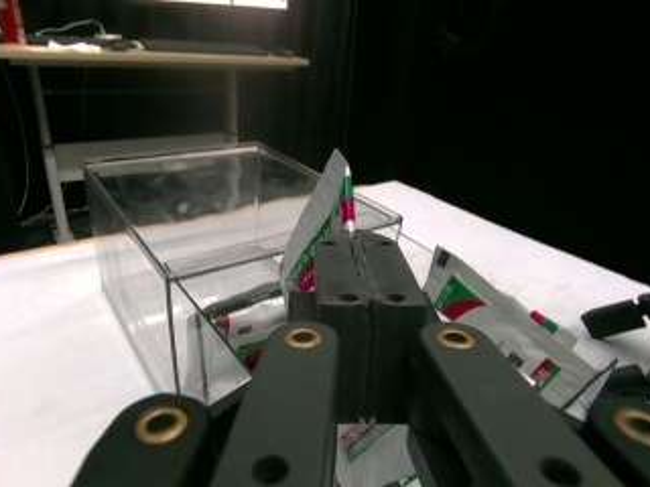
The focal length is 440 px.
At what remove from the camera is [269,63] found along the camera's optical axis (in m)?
1.574

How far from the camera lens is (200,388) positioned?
220 mm

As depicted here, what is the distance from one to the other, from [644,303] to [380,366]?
369 mm

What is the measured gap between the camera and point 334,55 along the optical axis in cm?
216.9

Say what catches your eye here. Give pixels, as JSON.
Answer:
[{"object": "sachet", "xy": [321, 216]}]

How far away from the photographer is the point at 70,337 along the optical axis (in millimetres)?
313

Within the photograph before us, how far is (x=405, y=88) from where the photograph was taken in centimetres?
148.0

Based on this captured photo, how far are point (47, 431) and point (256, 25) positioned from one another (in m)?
1.988

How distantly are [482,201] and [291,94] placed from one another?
129.2 cm

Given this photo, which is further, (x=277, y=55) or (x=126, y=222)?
(x=277, y=55)

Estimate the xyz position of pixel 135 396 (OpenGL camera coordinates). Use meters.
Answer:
(-0.120, -0.097, -0.274)

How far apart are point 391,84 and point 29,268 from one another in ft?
4.417

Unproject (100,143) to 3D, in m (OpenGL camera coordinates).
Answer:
(-0.886, 0.397, -1.701)

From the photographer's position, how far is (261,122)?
226.8cm

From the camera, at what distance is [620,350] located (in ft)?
1.212

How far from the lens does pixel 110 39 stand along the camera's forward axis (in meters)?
1.377

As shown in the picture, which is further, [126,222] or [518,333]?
[126,222]

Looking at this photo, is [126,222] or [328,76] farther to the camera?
[328,76]
